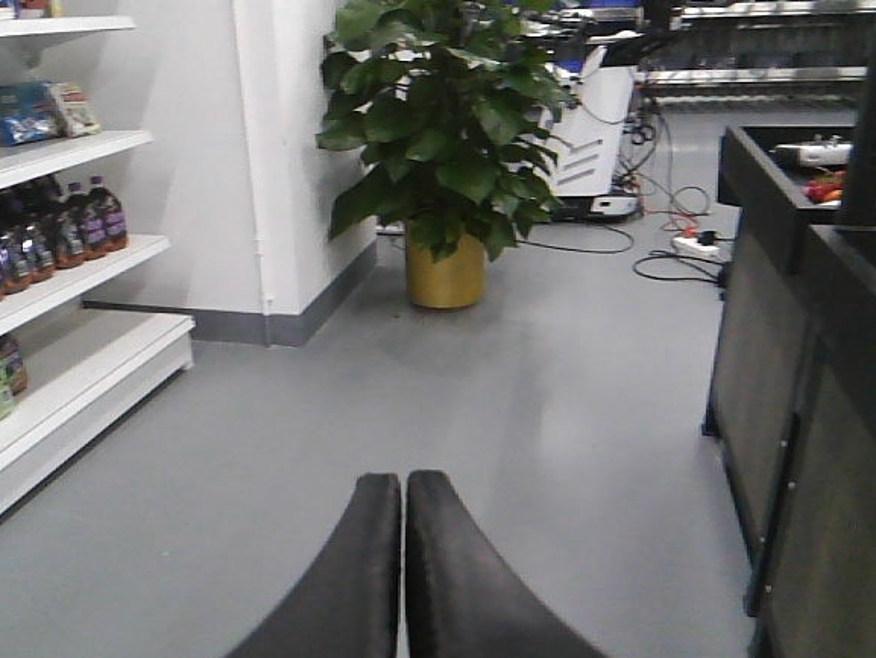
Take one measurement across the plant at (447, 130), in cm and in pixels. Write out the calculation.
Actual size ≈ 75.6 cm
Edges: (322, 130), (547, 130)
Size in pixels = 547 - 322 = 225 px
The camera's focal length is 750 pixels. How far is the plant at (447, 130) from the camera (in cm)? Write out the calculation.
Depth = focal length × actual size / size in pixels = 750 × 75.6 / 225 = 252.0 cm
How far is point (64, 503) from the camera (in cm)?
167.5
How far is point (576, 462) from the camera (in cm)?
189.1
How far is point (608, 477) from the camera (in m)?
1.825
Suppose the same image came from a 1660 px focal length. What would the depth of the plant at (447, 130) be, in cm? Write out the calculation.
Depth = focal length × actual size / size in pixels = 1660 × 75.6 / 225 = 557.8 cm
